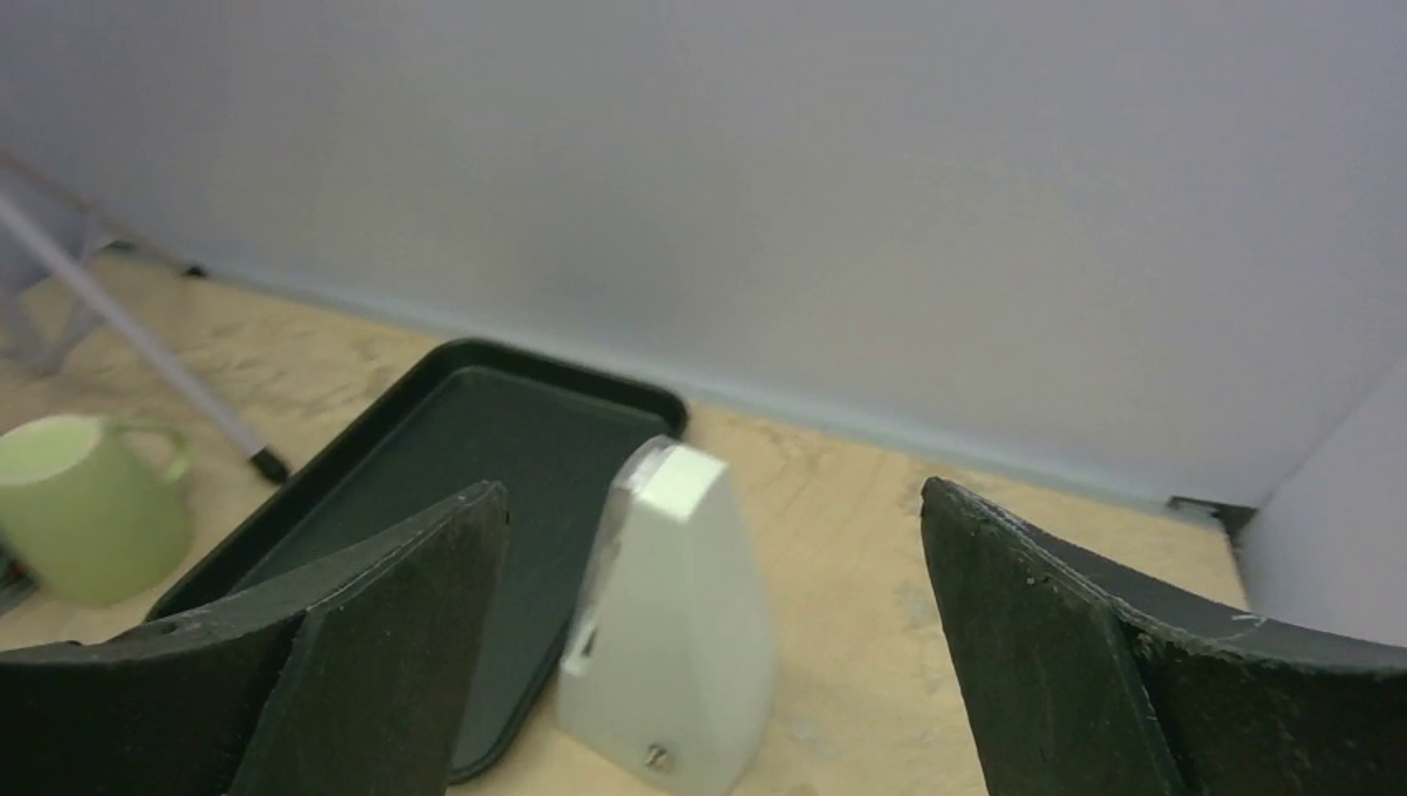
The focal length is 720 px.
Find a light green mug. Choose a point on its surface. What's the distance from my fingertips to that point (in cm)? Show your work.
Where the fingertips would meet: at (707, 535), depth: about 14.8 cm
Light green mug: at (95, 514), depth: about 42.1 cm
Forward = object depth - fingertip depth = 42.1 - 14.8 = 27.3 cm
Right of the fingertips: about -36.6 cm
Down from the fingertips: about 3.7 cm
Straight-line distance = sqrt(forward^2 + right^2 + down^2) = sqrt(27.3^2 + (-36.6)^2 + 3.7^2) = 45.8 cm
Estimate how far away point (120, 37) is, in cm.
62.1
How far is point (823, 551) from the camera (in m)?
0.522
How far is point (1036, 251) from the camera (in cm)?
50.0
